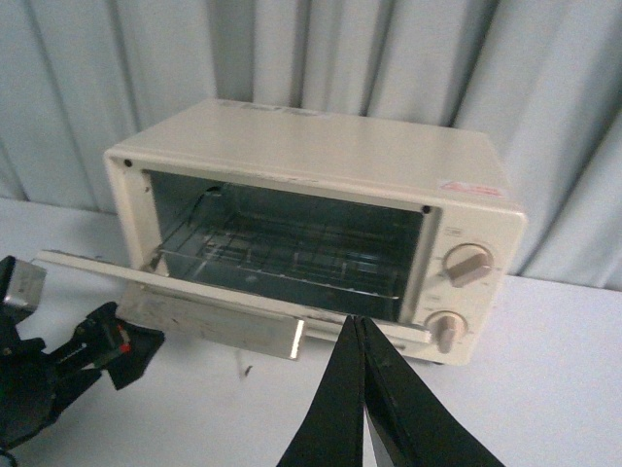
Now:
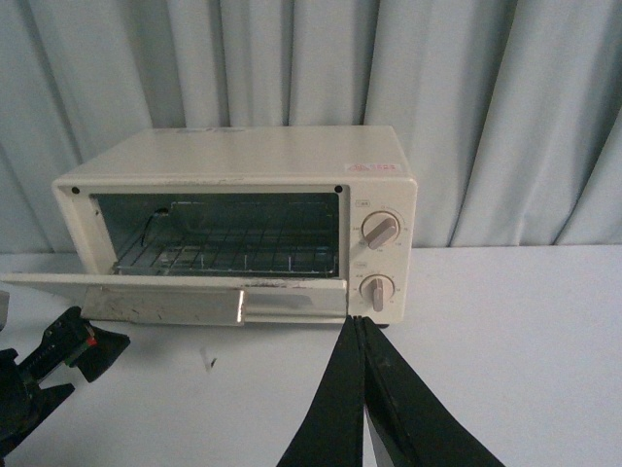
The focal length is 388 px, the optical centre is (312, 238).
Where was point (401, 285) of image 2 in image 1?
[476, 328]
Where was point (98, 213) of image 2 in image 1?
[148, 190]
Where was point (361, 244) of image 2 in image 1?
[439, 276]
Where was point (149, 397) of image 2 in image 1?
[175, 398]
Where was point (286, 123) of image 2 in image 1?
[364, 112]
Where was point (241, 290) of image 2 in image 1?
[301, 320]
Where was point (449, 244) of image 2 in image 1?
[521, 273]
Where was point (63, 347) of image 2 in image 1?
[94, 350]
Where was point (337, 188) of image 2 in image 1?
[425, 208]
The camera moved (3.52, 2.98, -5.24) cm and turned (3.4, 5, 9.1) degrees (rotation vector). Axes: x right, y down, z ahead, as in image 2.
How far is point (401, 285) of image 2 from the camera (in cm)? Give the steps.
In image 1: (476, 328)
Lens distortion: small
Without the rotation = (476, 328) rotated by (-3.4, -5, -9.1) degrees = (453, 325)
Parallax in x = 453 − 401 = 52 px
Pixels from centre = 453 − 312 = 141 px
Depth = (focal length × move right − pixels from centre × move ahead) / parallax = (388 × 3.52 − 141 × (-5.24)) / 52 = (1365.76 − (-738.84)) / 52 = 2104.6 / 52 = 40.5 cm
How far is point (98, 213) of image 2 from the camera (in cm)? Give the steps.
In image 1: (148, 190)
Lens distortion: small
Without the rotation = (148, 190) rotated by (-3.4, -5, -9.1) degrees = (103, 242)
Parallax in y = 242 − 213 = 29 px
Pixels from centre = 242 − 238 = 4 px
Depth = (focal length × move down − pixels from centre × move ahead) / parallax = (388 × 2.98 − 4 × (-5.24)) / 29 = (1156.24 − (-20.96)) / 29 = 1177.2 / 29 = 40.6 cm
